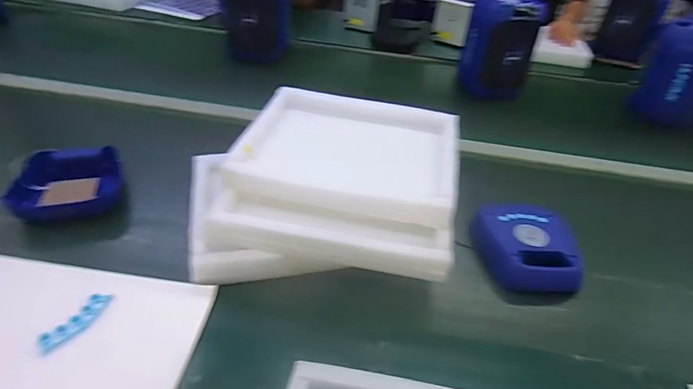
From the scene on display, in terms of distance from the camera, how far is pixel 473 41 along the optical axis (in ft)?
3.756

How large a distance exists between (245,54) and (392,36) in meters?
0.510

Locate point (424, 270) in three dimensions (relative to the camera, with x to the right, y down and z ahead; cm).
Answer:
(11.0, 10.8, 61.6)

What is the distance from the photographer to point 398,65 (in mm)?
1558

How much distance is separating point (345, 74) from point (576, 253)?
3.655 ft

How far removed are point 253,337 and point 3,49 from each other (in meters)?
1.475

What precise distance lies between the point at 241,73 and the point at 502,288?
1.181 metres

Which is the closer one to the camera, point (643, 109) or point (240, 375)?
point (240, 375)

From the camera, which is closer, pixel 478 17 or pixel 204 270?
pixel 204 270

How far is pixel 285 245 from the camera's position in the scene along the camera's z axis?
0.645m

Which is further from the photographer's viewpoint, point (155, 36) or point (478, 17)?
point (155, 36)

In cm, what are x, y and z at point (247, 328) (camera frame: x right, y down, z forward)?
(-13.0, 17.6, 56.9)

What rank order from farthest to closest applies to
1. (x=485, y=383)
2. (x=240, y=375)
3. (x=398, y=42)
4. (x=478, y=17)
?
(x=398, y=42) → (x=478, y=17) → (x=485, y=383) → (x=240, y=375)

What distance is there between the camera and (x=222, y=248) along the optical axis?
2.038 ft

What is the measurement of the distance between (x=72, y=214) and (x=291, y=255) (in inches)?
16.16

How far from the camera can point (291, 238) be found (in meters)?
0.643

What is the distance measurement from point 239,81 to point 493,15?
865 mm

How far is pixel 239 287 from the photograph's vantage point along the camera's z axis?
0.608 metres

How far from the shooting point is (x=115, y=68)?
149.2 cm

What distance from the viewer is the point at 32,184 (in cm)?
71.5

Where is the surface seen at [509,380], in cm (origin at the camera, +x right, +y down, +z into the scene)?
(23.2, 26.5, 61.6)

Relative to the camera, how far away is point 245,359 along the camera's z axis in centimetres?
53.8

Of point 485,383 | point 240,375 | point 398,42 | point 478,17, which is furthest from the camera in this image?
point 398,42
